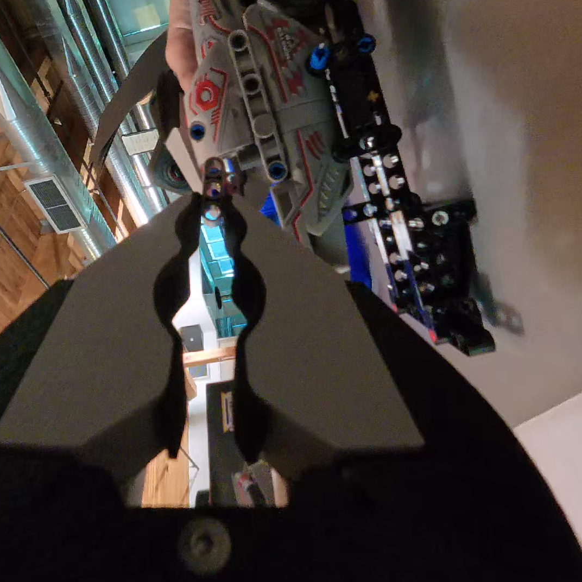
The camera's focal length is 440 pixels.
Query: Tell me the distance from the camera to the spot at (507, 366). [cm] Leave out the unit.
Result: 16.8
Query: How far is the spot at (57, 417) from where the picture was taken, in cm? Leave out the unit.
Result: 6.5
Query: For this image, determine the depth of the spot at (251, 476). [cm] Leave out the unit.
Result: 29.0
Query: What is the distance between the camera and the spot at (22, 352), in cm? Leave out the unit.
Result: 7.2
